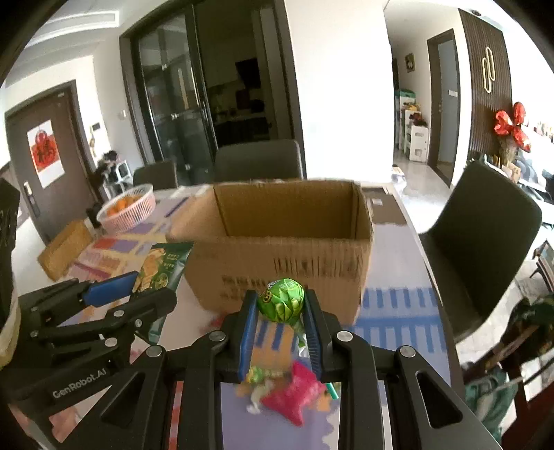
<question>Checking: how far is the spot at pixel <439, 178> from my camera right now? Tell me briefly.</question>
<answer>Close to 227 cm.</answer>
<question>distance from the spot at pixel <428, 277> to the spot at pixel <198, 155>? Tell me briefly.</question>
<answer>~189 cm</answer>
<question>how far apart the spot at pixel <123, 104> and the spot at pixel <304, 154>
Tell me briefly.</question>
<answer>Somewhere around 183 cm.</answer>
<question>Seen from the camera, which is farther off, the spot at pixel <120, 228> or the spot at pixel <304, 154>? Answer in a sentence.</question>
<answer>My answer is the spot at pixel <304, 154>.</answer>
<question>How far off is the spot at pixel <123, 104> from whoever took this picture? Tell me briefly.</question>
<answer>Looks like 132 cm.</answer>
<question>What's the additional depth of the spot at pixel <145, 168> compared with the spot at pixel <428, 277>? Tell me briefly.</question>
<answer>By about 59 cm.</answer>
